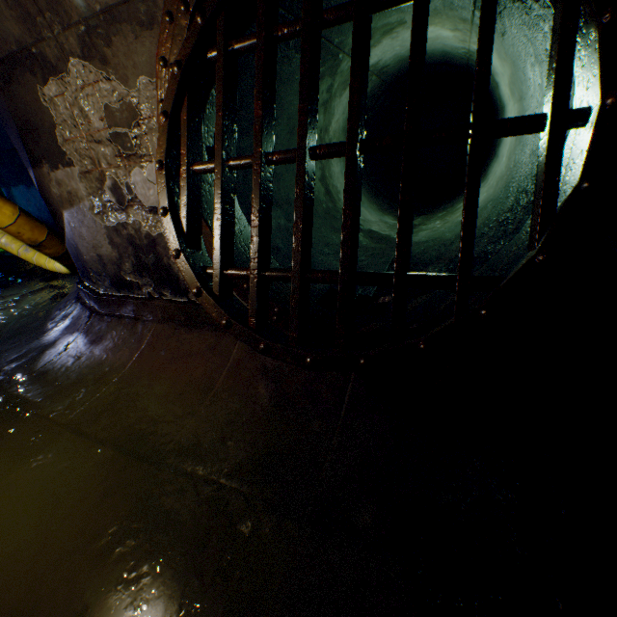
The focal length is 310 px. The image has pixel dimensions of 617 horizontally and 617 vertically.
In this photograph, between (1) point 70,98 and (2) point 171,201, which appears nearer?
(2) point 171,201

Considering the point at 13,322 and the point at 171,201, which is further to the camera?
the point at 13,322

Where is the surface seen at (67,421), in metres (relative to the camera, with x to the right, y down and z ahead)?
(-2.25, 1.06, 2.89)

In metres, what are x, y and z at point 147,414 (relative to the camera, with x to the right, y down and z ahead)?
(-1.47, 0.97, 2.83)

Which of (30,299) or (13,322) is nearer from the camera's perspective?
(13,322)

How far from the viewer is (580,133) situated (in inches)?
53.6

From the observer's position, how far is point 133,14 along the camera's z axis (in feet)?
7.46

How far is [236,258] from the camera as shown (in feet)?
9.10

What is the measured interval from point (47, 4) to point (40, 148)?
1478 millimetres

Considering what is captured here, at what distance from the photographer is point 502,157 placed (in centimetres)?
440

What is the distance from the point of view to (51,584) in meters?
1.82

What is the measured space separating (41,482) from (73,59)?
356 cm

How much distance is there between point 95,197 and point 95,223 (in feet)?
1.13

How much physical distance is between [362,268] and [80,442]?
337 centimetres

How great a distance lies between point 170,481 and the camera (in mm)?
2344

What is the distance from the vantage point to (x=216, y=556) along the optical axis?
185 cm

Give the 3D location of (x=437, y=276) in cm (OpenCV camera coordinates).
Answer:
(66, -16, 157)

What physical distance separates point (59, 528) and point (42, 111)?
12.4 feet

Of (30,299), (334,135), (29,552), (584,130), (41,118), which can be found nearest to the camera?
(584,130)

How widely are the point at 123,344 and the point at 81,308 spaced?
1457 millimetres

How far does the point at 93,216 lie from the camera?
3609 millimetres

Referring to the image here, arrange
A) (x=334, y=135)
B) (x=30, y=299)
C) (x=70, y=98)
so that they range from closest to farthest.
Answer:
(x=70, y=98)
(x=334, y=135)
(x=30, y=299)

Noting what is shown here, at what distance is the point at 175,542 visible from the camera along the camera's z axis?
6.41 ft
